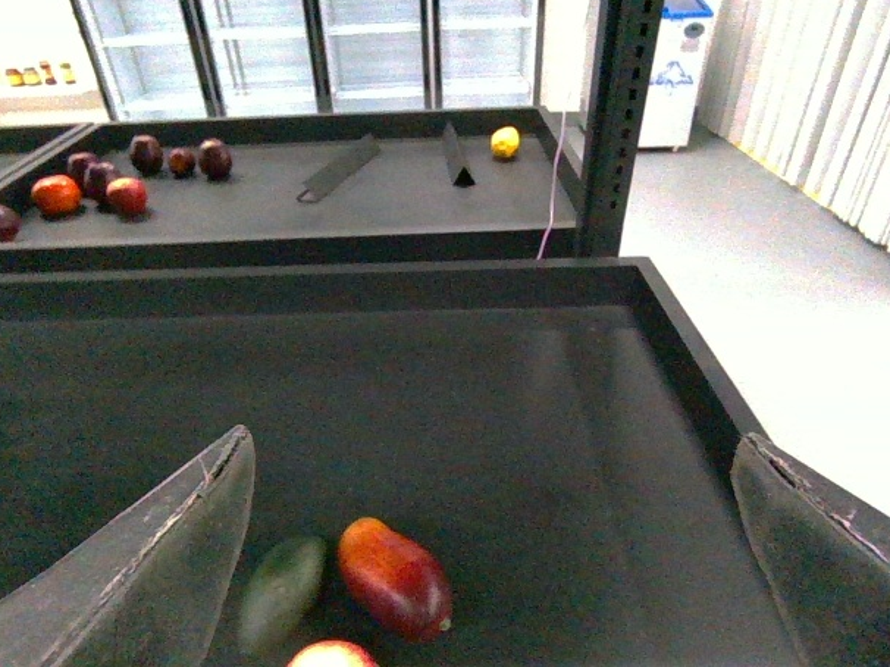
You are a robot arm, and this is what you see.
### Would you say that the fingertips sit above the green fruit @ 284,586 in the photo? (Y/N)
Y.

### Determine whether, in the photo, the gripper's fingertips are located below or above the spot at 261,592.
In the photo, the gripper's fingertips are above the spot at 261,592.

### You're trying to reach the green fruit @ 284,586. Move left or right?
Going by the photo, left.

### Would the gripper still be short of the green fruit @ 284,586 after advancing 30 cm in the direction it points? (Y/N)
N

